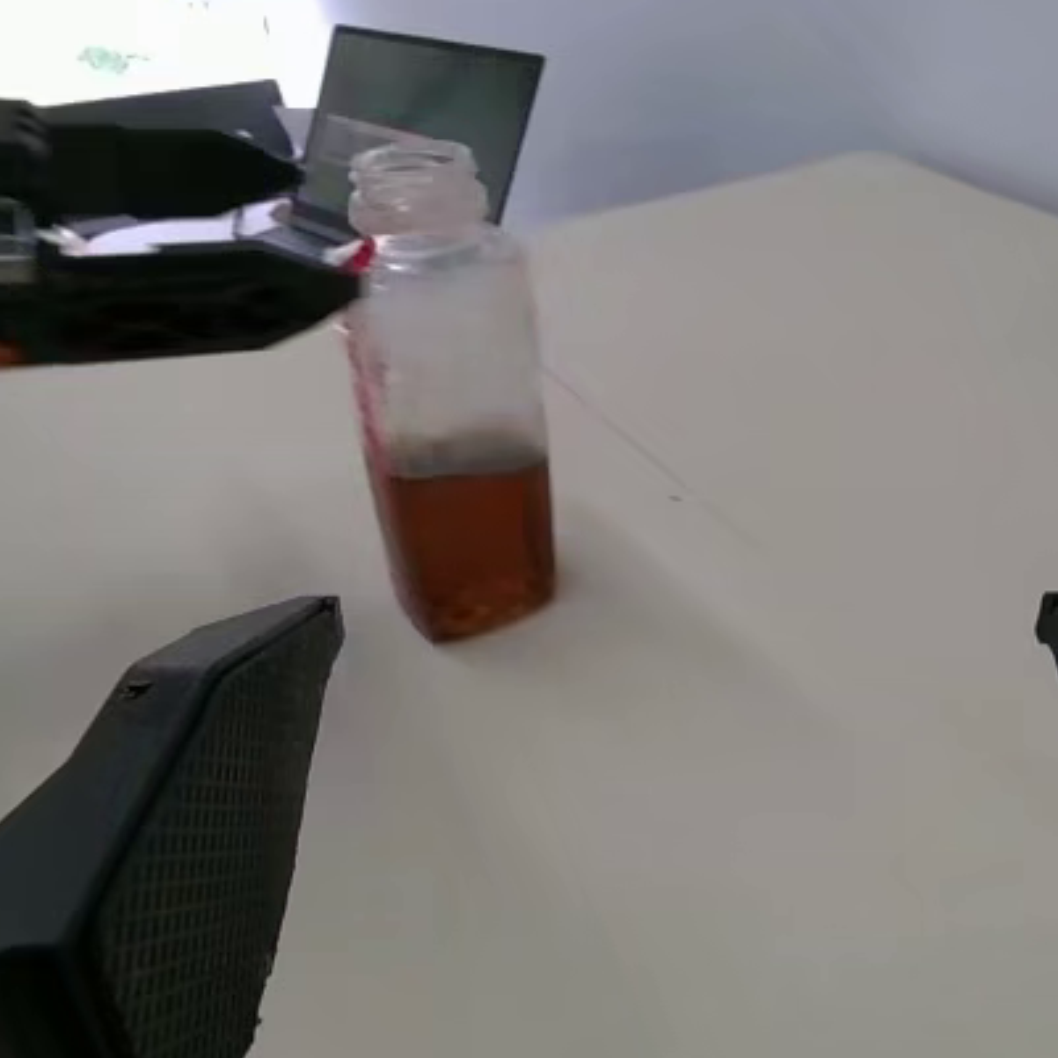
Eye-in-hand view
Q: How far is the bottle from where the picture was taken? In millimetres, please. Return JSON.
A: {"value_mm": 317}
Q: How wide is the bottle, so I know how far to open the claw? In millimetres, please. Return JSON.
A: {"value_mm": 62}
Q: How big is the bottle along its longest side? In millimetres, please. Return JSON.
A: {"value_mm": 164}
